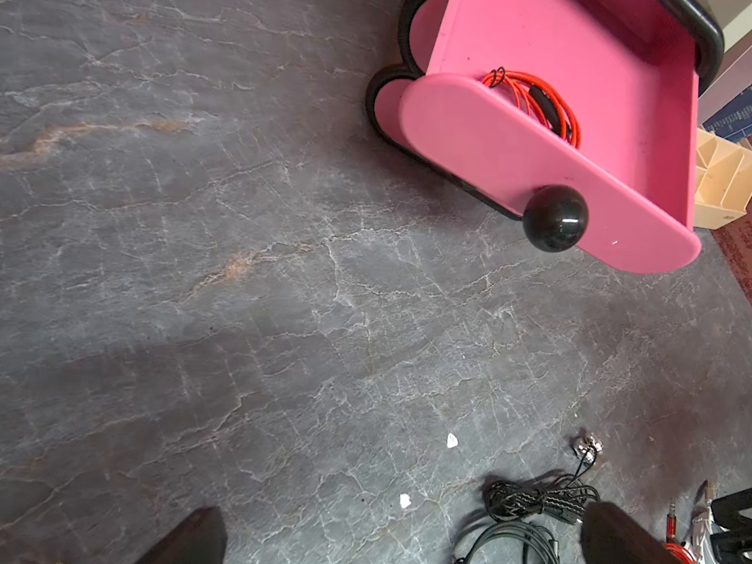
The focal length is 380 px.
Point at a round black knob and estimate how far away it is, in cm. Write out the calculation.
Position in the image: (556, 211)
Edges: (546, 187), (564, 249)
Size in pixels = √((564 - 546)² + (249 - 187)²) = 65 px
Actual size ≈ 3.0 cm
Depth = focal length × actual size / size in pixels = 380 × 3.0 / 65 = 17.5 cm
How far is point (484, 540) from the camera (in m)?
0.222
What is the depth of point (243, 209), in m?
0.243
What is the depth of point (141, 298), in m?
0.197
